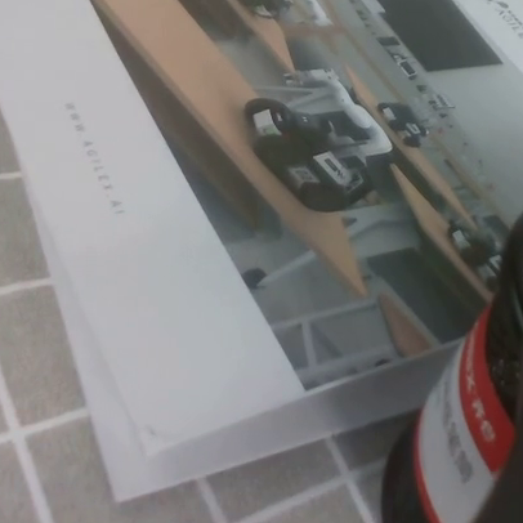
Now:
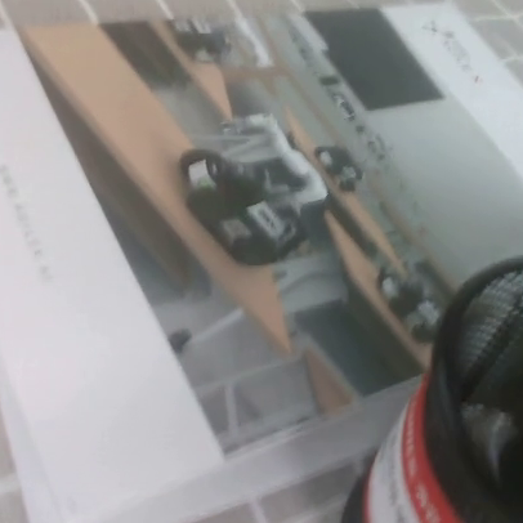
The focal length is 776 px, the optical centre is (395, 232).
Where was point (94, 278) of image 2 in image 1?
[165, 215]
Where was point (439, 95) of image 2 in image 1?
[498, 61]
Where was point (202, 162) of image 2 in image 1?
[267, 112]
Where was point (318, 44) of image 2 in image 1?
[375, 6]
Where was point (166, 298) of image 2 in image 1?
[238, 236]
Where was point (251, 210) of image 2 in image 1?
[318, 159]
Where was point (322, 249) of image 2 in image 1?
[390, 199]
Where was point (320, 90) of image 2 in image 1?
[379, 50]
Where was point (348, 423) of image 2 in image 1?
[426, 368]
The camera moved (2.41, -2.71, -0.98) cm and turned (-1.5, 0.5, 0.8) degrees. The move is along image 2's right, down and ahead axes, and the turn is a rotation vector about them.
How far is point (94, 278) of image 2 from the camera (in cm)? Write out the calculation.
Same point in image 1: (165, 215)
Lens distortion: small
Without the rotation = (165, 215) rotated by (1.5, -0.5, -0.8) degrees = (157, 198)
Shift in y = 198 - 278 = -80 px
Pixels from centre = 198 - 232 = -34 px
Depth = (focal length · move down - pixels from centre · move ahead) / shift = (776 · (-2.71) - (-34) · (-0.98)) / (-80) = (-2102.96 - 33.32) / (-80) = -2136.28 / (-80) = 26.7 cm
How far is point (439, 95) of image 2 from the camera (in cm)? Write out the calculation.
Same point in image 1: (498, 61)
Lens distortion: small
Without the rotation = (498, 61) rotated by (1.5, -0.5, -0.8) degrees = (489, 38)
Shift in y = 38 - 95 = -57 px
Pixels from centre = 38 - 232 = -194 px
Depth = (focal length · move down - pixels from centre · move ahead) / shift = (776 · (-2.71) - (-194) · (-0.98)) / (-57) = (-2102.96 - 190.12) / (-57) = -2293.08 / (-57) = 40.2 cm
